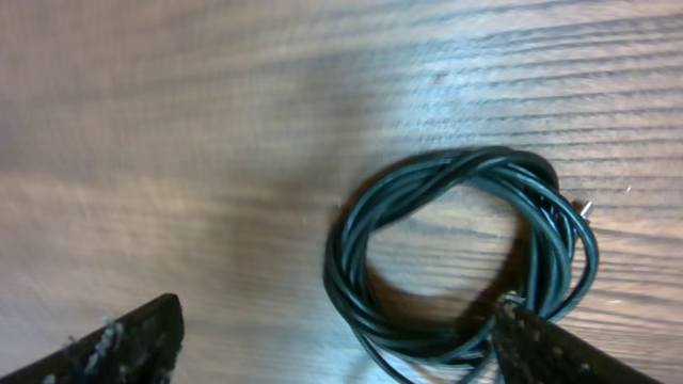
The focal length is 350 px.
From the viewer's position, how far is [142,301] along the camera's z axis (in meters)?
0.186

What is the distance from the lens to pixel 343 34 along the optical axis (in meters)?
0.157

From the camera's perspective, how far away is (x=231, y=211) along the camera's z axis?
17.5 centimetres

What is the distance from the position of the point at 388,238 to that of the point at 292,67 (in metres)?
0.093

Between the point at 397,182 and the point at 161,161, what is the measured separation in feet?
0.384

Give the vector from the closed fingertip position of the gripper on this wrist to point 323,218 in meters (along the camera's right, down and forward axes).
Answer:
(-0.008, -0.021, 0.077)

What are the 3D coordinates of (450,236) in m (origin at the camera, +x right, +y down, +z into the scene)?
(0.053, 0.021, 0.169)

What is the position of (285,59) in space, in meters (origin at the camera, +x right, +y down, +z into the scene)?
(-0.027, -0.062, 0.161)

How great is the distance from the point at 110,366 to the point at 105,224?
0.460 feet

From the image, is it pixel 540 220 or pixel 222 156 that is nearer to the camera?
pixel 540 220

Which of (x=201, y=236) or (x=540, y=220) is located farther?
(x=201, y=236)

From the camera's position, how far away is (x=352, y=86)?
0.528ft

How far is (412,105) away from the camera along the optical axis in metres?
0.160

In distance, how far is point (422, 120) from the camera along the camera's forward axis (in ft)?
0.529

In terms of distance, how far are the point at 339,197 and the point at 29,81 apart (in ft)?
0.541

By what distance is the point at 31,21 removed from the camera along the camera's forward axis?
166 millimetres

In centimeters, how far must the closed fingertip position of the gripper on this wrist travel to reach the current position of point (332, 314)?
9.0

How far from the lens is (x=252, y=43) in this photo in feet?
0.527

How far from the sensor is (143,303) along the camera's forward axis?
187 mm

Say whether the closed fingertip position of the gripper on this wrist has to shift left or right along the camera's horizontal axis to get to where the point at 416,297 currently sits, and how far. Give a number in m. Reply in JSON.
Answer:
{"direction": "right", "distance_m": 0.039}

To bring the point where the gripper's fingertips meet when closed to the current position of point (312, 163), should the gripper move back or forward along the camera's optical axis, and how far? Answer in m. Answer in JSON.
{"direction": "forward", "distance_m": 0.073}

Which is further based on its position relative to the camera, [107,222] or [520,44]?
[107,222]

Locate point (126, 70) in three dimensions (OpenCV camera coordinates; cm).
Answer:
(-10.5, -5.9, 16.7)

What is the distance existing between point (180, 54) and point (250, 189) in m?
0.071

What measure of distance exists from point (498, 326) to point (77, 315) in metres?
0.216
